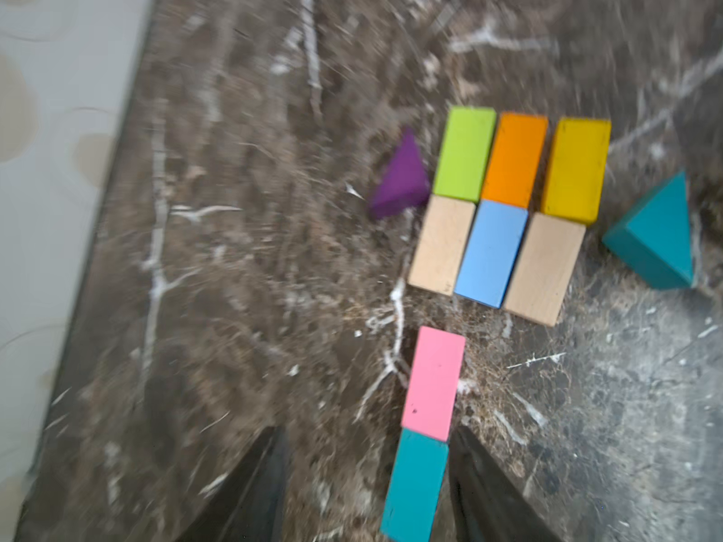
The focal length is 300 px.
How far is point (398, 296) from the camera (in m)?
0.22
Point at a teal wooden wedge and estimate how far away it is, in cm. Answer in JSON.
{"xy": [655, 238], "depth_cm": 15.9}
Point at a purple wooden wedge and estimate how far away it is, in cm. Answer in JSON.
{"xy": [398, 178], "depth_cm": 20.1}
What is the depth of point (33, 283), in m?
0.30
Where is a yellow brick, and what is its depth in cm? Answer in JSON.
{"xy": [576, 169], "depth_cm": 18.8}
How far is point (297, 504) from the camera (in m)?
0.21
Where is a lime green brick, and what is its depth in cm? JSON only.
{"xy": [464, 153], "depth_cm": 20.7}
